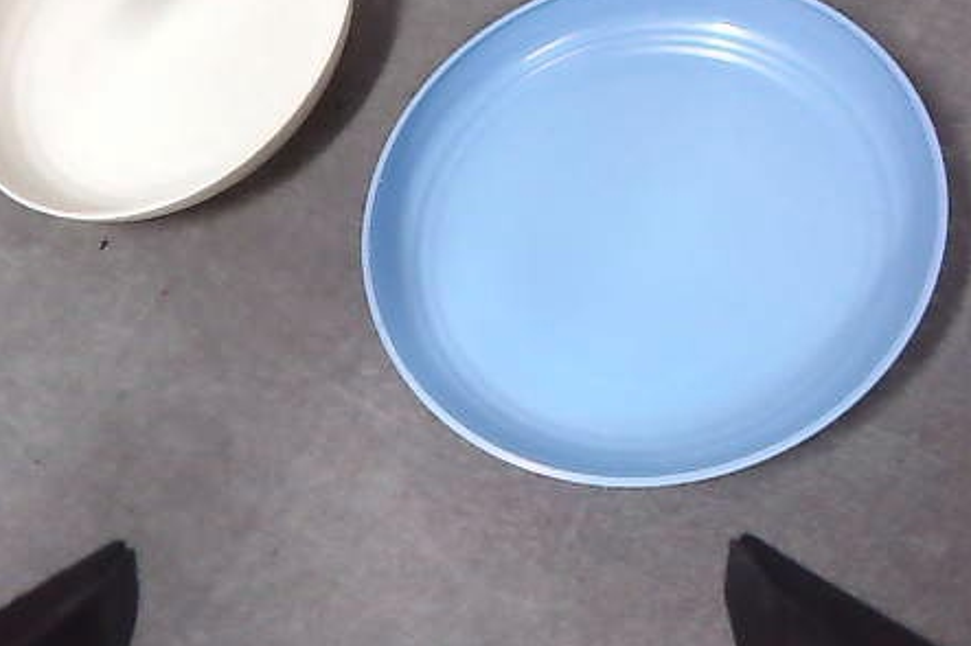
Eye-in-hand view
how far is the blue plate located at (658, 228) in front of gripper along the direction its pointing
About 24.8 cm
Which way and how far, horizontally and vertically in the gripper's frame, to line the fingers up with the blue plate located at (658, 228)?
8.3 cm to the right, 2.3 cm down
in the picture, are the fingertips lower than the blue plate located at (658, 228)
Yes
